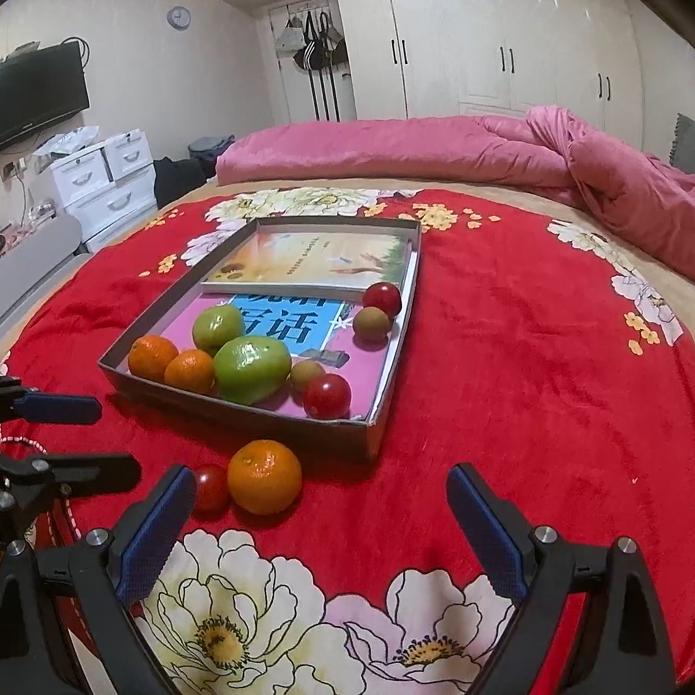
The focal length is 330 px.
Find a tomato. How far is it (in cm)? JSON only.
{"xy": [325, 394], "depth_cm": 18.4}
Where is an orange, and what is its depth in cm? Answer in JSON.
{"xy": [263, 476], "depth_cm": 15.9}
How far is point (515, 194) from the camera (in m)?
0.53
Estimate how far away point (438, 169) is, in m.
0.59
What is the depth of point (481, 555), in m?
0.08
